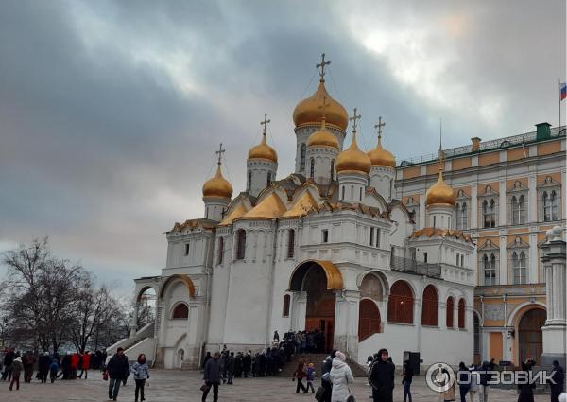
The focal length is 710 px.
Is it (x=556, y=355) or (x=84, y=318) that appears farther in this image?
(x=84, y=318)

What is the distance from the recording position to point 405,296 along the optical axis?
36.9m

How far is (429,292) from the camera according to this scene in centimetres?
3869

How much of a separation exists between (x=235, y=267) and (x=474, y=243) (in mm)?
16000

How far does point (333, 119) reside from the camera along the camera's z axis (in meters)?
42.3

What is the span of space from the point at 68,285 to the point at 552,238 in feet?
101

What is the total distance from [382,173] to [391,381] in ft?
109

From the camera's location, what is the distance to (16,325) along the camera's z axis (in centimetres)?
4444

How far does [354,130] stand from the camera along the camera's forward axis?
125 ft

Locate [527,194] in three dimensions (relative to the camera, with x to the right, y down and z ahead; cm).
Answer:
(1540, -42, 4472)

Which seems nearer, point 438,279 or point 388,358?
point 388,358

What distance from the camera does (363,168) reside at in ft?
120

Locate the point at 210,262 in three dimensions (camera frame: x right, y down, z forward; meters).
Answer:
(-4.22, 3.54, 40.84)

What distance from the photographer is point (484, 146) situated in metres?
50.8

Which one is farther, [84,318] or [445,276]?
[84,318]

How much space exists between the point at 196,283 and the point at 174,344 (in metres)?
3.77

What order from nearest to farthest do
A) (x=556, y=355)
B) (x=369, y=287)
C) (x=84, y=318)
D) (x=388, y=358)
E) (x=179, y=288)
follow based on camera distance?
(x=388, y=358)
(x=556, y=355)
(x=369, y=287)
(x=179, y=288)
(x=84, y=318)

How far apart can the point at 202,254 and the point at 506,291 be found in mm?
18858

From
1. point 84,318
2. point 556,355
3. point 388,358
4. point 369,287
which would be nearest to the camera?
point 388,358

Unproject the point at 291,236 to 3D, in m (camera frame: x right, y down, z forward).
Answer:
(0.42, 1.86, 36.84)

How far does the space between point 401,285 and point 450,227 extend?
756 centimetres

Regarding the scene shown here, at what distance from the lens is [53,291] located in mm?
44469

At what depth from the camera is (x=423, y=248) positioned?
41.0 meters
